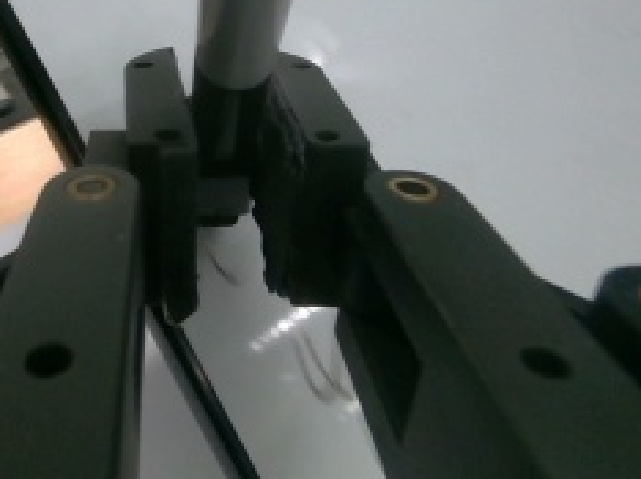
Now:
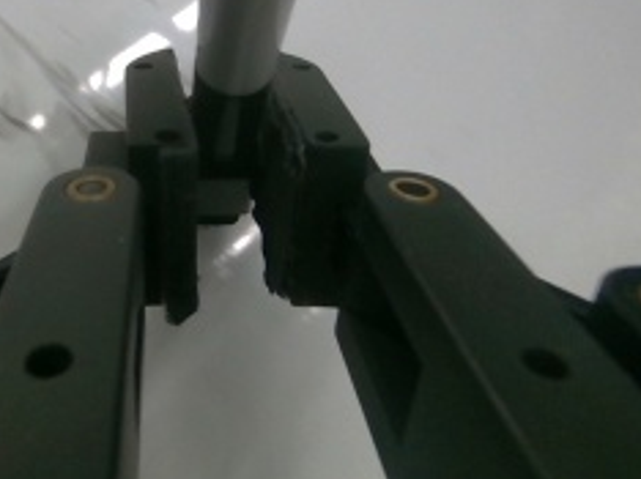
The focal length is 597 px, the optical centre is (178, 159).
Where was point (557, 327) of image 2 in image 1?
on the gripper
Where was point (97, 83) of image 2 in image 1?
hidden
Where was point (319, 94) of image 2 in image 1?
on the gripper
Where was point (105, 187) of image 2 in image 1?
on the gripper
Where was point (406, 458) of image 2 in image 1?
on the gripper
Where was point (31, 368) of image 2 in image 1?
on the gripper
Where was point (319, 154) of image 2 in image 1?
on the gripper
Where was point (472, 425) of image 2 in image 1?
on the gripper
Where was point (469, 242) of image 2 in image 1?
on the gripper
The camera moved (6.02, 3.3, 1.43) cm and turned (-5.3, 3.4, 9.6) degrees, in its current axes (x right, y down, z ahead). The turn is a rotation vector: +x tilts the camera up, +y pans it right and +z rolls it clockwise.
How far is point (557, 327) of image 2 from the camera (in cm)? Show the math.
Same point in image 1: it moves with the camera, so can't triangulate
Depth by eye ≈ 5.8 cm
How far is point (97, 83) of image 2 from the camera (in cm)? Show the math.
Same point in image 1: hidden, so can't triangulate
Depth by eye ≈ 11.5 cm
